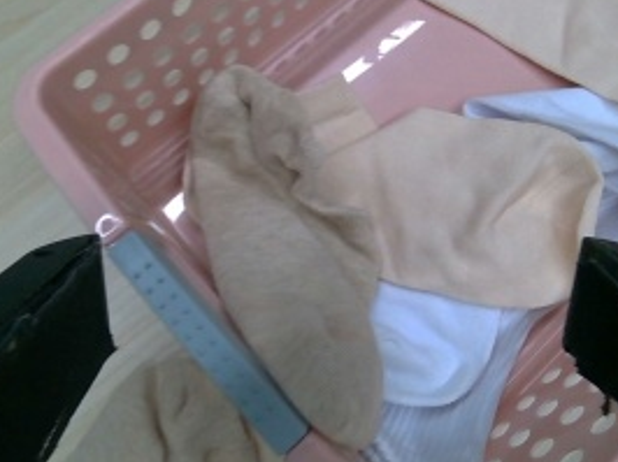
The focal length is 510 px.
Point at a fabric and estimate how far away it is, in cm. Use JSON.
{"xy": [477, 189], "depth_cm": 21.4}
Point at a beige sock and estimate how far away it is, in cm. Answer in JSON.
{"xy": [291, 247], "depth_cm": 20.1}
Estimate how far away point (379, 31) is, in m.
0.259
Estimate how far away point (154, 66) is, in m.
0.200
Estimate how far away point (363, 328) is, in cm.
17.1
